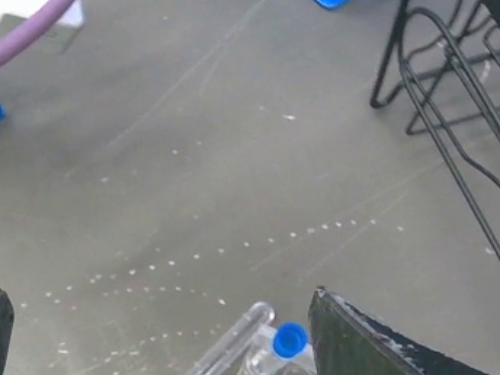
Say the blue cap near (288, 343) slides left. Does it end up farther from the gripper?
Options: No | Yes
No
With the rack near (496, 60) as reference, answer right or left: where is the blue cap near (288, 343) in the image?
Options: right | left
left
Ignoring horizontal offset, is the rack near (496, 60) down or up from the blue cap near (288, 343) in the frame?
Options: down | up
up
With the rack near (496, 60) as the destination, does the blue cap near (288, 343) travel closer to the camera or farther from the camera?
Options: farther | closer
farther
